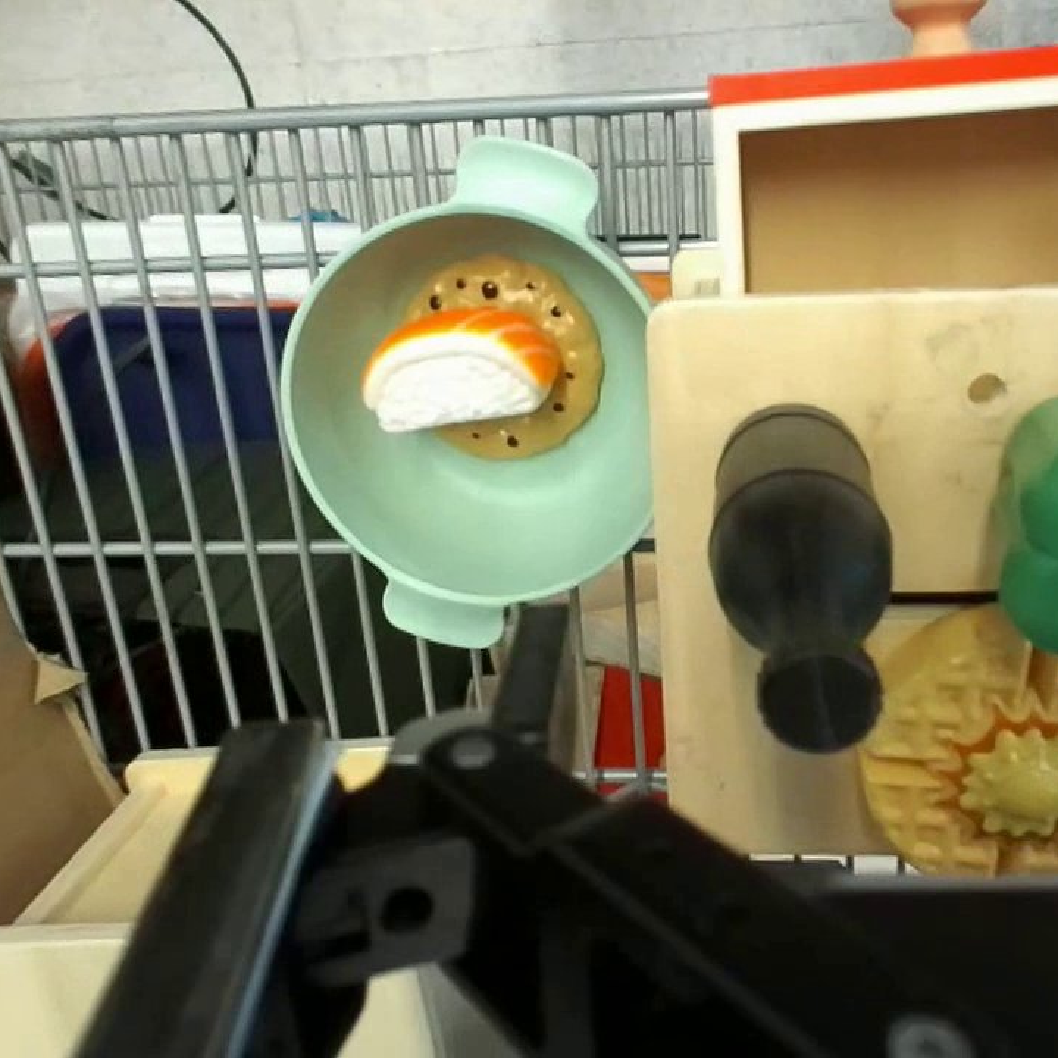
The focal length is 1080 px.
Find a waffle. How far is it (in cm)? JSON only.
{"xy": [1014, 763], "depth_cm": 24.2}
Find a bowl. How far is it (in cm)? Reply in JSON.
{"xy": [457, 529], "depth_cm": 35.2}
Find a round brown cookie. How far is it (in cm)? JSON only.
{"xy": [531, 419], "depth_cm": 34.5}
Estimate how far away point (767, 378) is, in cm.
24.3
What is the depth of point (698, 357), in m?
0.243
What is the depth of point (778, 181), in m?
0.320
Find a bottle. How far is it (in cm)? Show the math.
Position in the image: (804, 544)
Endpoints: (711, 580), (892, 580)
Size in pixels = 892 − 711 = 181 px
Real size ≈ 3.1 cm
Distance = focal length × real size ÷ size in pixels = 1080 × 3.1 ÷ 181 = 18.5 cm
